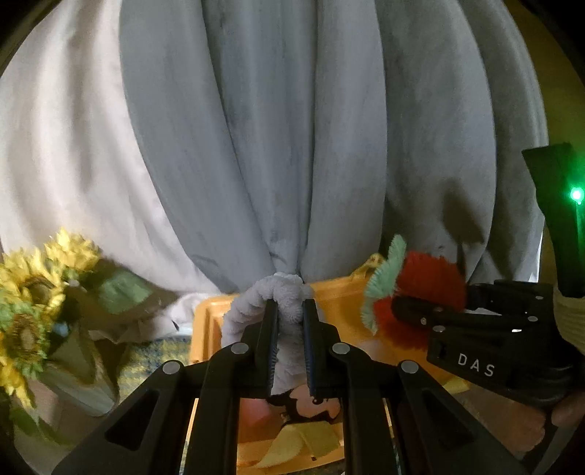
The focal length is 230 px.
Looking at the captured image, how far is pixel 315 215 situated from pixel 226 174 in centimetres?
12.2

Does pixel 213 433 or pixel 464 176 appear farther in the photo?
pixel 464 176

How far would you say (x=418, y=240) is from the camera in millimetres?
357

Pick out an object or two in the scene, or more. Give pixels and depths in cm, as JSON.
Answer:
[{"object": "white plush", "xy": [263, 296], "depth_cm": 12.7}]

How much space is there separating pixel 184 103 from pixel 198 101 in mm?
16

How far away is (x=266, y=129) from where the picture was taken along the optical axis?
22.6cm

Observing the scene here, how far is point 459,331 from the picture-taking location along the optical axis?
71 mm

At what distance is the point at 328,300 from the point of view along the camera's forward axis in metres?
0.282

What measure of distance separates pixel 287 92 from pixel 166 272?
0.320 m

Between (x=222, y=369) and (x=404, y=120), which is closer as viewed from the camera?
(x=222, y=369)

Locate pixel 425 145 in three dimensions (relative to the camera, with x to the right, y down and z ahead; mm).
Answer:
(189, -144, 248)

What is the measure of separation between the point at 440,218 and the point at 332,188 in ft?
0.706

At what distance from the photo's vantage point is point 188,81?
165 mm

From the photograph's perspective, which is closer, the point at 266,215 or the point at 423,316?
the point at 423,316

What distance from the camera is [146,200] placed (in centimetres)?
29.6

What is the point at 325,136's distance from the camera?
232 mm

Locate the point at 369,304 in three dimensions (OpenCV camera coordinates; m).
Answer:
(0.055, 0.038, 0.143)

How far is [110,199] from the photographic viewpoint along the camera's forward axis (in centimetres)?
23.8
